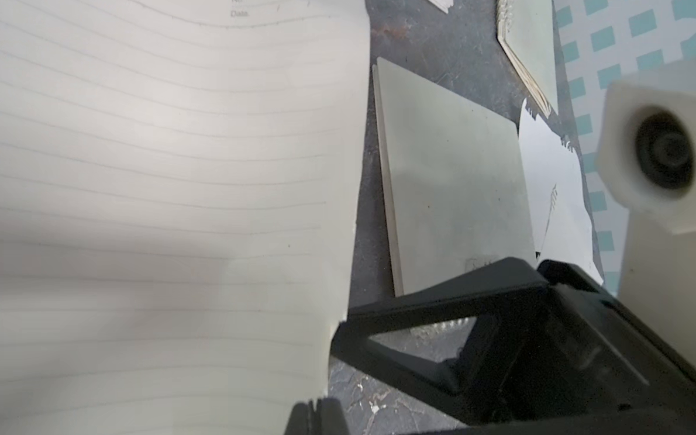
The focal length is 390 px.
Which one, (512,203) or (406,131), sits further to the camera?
(512,203)

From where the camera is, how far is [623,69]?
0.65 metres

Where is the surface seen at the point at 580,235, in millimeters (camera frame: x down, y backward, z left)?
(21, -530, -289)

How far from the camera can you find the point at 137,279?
0.12 meters

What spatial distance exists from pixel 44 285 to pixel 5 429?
0.113 feet

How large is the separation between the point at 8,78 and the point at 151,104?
40 millimetres

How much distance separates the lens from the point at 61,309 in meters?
0.10

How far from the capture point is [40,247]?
10.2 centimetres

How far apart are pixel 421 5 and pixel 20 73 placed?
0.28 metres

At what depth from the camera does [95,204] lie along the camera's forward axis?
114 mm

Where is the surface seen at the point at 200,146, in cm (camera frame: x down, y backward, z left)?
(-2.5, -14.2, 5.6)

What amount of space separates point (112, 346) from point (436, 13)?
0.32 metres

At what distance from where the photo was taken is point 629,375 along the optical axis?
0.386ft

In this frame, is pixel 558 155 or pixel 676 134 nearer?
pixel 676 134

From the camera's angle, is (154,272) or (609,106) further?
(154,272)

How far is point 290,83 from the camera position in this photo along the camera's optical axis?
182 millimetres

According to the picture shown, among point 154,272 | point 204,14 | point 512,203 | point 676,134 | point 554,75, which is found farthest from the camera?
point 554,75

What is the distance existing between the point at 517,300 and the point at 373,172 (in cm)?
10.7

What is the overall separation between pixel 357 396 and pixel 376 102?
0.497ft

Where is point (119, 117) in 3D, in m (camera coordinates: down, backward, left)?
(-0.031, -0.122, 0.076)

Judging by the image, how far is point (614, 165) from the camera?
0.09 m

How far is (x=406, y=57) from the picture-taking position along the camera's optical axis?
10.91 inches

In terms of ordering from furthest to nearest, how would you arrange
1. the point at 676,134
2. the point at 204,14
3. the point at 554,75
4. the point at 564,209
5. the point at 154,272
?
the point at 554,75 > the point at 564,209 > the point at 204,14 > the point at 154,272 > the point at 676,134
